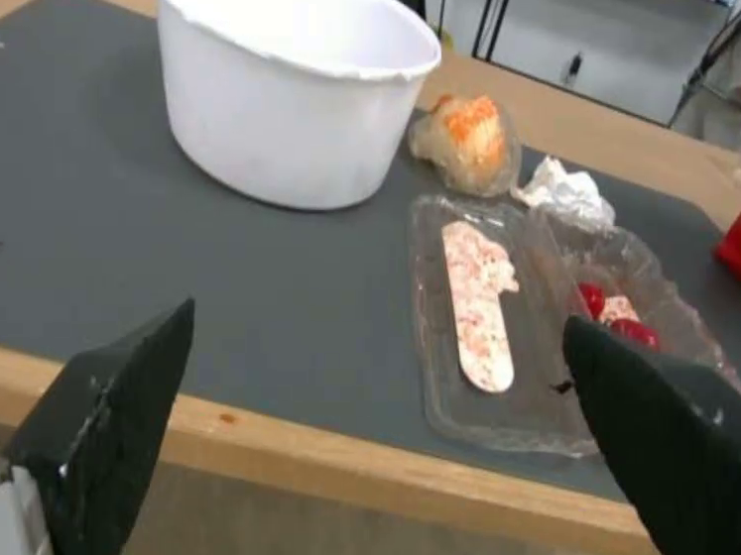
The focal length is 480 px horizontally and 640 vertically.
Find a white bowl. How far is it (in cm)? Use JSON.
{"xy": [296, 72], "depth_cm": 29.3}
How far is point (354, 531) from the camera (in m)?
1.050
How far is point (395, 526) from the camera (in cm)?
109.3
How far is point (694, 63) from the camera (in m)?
2.956
